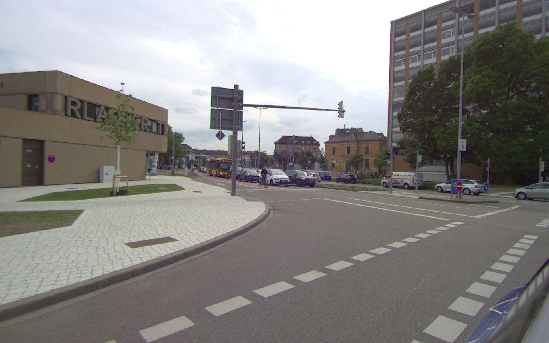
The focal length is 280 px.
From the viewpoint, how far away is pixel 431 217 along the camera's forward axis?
932 cm

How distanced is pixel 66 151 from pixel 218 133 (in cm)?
1189

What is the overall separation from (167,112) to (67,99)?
1195 centimetres

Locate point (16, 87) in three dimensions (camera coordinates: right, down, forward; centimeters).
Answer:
(-1790, -547, 1998)

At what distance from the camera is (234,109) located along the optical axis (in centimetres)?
1617

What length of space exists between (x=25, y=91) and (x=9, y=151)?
5682mm

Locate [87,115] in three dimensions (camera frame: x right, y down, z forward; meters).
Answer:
(-15.37, -4.30, 23.85)

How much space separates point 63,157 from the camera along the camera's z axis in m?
19.8

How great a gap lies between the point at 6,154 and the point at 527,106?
46.2 m

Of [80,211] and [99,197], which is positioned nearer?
[80,211]

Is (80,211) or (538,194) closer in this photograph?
(80,211)

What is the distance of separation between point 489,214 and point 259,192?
11.9m

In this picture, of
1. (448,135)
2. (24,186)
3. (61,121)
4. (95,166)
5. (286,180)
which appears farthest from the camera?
(448,135)

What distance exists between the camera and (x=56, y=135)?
63.0 ft

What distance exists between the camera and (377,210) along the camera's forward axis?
10841 mm

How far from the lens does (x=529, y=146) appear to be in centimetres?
3513

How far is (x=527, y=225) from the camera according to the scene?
8254 mm

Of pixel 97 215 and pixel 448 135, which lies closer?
pixel 97 215

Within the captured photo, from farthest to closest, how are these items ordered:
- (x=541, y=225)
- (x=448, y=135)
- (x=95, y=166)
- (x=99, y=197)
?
(x=448, y=135), (x=95, y=166), (x=99, y=197), (x=541, y=225)

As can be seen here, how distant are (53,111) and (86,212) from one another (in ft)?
45.9

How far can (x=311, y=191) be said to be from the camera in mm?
19275

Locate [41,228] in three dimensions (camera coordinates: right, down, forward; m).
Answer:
(-5.61, 1.42, 6.95)

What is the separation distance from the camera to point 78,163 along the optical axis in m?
21.0
